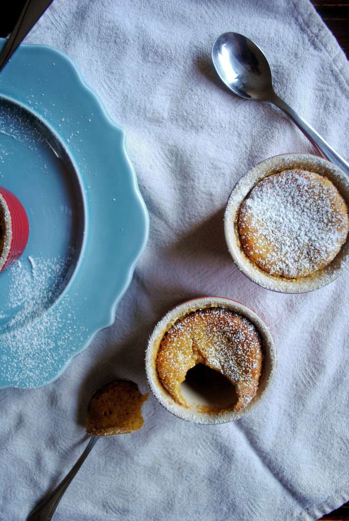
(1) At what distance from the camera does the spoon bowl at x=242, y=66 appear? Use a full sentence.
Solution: In this image, the depth of the spoon bowl at x=242, y=66 is roughly 0.379 metres.
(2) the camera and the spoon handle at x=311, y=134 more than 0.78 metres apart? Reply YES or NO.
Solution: NO
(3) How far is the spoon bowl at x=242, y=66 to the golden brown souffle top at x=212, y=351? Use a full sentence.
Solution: A string stretched from the spoon bowl at x=242, y=66 to the golden brown souffle top at x=212, y=351 would measure 0.203 metres.
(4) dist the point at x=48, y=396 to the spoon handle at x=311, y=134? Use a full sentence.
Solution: The straight-line distance between the point at x=48, y=396 and the spoon handle at x=311, y=134 is 0.273 metres.
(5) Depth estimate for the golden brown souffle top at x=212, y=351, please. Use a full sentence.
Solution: Measured from the camera, the golden brown souffle top at x=212, y=351 is 0.355 metres away.
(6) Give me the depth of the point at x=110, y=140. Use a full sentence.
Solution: The point at x=110, y=140 lies at roughly 0.356 metres from the camera.
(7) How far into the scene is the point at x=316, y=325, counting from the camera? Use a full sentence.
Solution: The point at x=316, y=325 has a depth from the camera of 0.396 metres.
